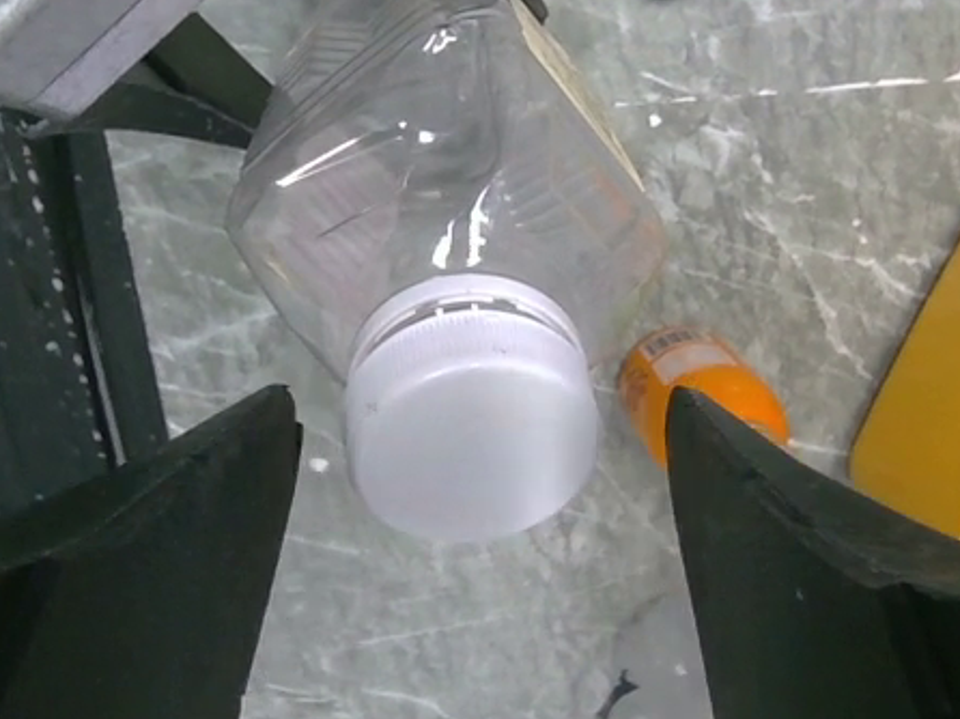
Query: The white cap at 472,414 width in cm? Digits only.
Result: 3.8
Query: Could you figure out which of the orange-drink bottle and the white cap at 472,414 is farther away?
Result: orange-drink bottle
